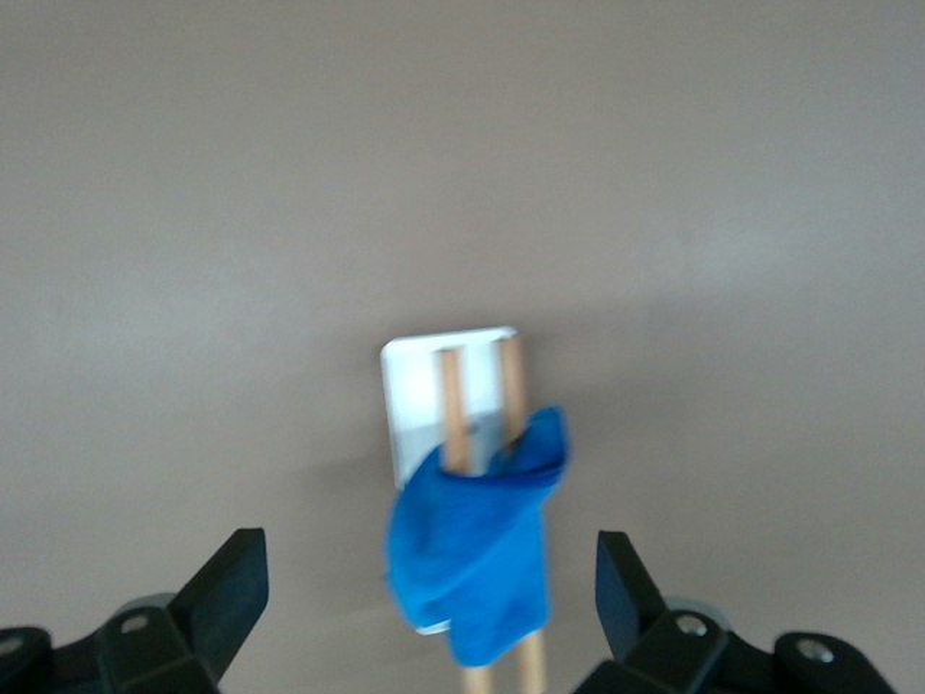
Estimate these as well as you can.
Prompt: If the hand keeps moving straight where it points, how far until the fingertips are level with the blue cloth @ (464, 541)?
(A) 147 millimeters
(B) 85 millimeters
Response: A

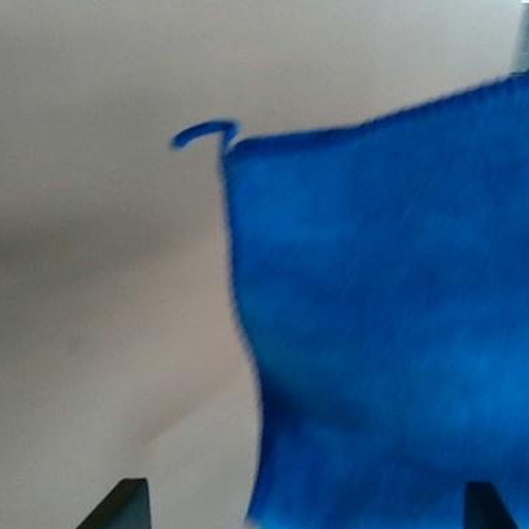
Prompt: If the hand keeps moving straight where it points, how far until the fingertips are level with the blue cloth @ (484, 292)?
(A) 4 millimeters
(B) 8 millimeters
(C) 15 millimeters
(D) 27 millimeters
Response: D

